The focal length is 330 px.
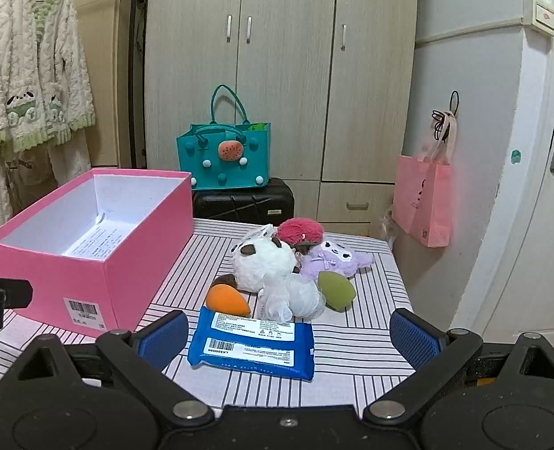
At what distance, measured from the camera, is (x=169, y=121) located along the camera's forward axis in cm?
119.0

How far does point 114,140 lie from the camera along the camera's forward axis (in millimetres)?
1297

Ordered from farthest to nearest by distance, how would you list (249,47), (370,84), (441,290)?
(370,84)
(249,47)
(441,290)

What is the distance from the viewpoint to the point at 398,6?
106.5 centimetres

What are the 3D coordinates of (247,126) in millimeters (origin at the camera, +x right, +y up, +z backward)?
(-111, 361, -1184)

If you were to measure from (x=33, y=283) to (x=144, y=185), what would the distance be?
28.5 cm

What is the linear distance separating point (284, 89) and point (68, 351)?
49.07 inches

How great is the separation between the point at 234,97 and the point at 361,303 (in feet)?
3.186

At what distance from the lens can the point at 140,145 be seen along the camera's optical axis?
1.383 metres

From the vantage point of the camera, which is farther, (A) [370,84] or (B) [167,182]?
(A) [370,84]

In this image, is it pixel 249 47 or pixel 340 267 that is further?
pixel 249 47

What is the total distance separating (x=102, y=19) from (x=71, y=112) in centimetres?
42.6

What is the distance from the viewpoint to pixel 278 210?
45.65 inches

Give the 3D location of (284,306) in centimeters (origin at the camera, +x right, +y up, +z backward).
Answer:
(0.8, -9.1, -36.6)

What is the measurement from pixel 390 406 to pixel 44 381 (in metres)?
0.075

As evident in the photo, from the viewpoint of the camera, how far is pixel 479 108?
79.5 cm

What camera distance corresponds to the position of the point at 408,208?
1.125m

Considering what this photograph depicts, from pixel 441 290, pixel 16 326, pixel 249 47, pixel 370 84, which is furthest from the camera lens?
pixel 370 84

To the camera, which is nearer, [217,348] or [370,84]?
[217,348]

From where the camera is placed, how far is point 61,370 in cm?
6.2

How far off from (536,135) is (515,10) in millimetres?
338

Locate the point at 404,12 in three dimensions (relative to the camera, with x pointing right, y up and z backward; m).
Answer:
(0.505, 0.864, -1.076)

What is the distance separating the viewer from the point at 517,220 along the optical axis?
0.749m
